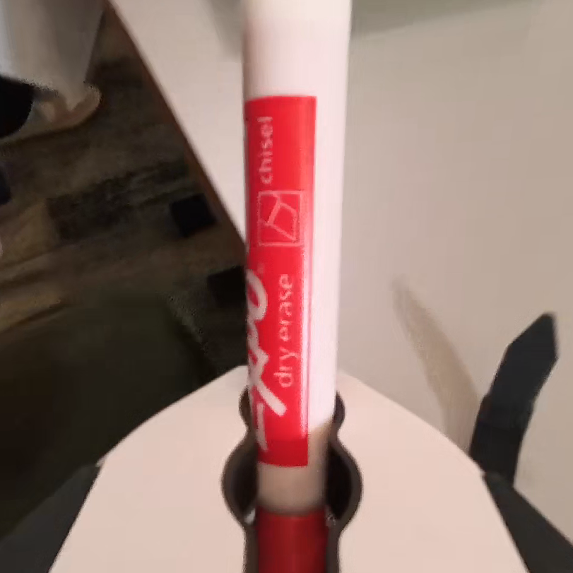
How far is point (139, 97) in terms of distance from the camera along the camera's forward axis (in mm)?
1462

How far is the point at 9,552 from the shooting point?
0.242 feet

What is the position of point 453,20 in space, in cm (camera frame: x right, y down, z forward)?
(10.9, -16.5, 41.6)

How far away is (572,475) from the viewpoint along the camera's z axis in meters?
0.23

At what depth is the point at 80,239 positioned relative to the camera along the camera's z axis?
1.22 m

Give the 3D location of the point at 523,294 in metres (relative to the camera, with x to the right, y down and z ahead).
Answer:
(0.120, 0.008, 0.290)

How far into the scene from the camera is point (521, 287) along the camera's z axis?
29.3 cm

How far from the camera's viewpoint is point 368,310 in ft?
0.93

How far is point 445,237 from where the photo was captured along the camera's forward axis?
31.1cm

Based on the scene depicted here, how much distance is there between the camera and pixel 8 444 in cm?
31.6

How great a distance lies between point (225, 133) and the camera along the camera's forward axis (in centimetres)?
35.2

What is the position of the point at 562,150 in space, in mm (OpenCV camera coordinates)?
(159, -73, 350)
